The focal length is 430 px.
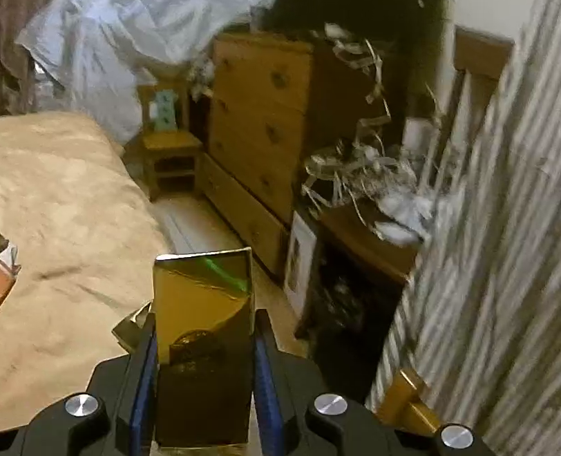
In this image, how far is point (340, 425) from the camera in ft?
0.252

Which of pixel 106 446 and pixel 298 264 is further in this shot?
pixel 298 264

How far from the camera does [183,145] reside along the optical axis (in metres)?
1.951

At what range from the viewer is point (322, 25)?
1.400 metres

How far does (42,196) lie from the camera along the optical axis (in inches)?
29.26

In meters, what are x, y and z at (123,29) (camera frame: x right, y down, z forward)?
(-0.731, -0.968, 1.787)

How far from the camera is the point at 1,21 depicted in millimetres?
1908

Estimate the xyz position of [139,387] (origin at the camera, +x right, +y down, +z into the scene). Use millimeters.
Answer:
(-31, 37, 87)

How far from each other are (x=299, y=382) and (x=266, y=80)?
1.405 metres

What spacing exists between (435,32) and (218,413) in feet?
4.533

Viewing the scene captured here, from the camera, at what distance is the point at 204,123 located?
195.7cm

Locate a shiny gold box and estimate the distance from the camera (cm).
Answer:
(202,353), 10.5 cm

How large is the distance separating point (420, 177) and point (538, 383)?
2.161 ft

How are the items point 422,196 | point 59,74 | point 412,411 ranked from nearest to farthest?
point 412,411, point 422,196, point 59,74

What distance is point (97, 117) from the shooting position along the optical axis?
6.183 ft

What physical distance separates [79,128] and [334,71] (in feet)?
2.604

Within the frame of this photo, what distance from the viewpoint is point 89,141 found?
1.062 meters

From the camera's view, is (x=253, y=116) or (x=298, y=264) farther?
(x=253, y=116)
